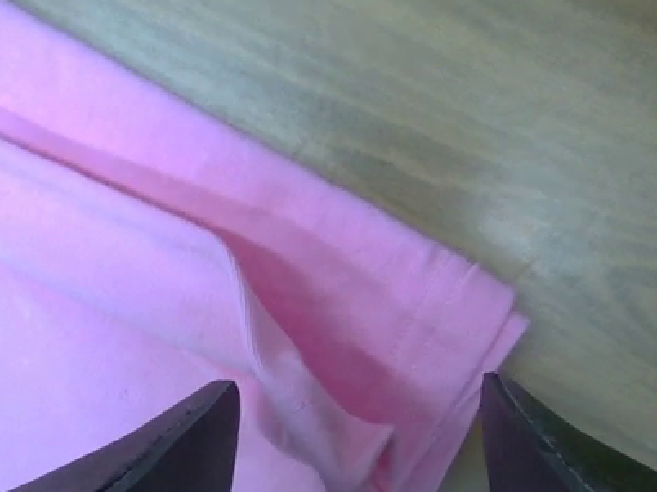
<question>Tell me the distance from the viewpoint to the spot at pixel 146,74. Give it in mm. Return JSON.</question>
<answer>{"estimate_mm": 184}</answer>
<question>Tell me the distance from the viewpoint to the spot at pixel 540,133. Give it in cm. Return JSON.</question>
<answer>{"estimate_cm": 17.0}</answer>
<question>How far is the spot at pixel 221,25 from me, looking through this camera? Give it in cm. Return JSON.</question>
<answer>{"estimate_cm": 18.1}</answer>
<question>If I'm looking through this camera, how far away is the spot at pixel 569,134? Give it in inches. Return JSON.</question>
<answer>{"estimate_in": 6.6}</answer>
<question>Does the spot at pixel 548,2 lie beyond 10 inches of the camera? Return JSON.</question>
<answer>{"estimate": false}</answer>
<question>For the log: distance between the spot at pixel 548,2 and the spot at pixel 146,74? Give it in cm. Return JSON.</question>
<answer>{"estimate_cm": 10.8}</answer>
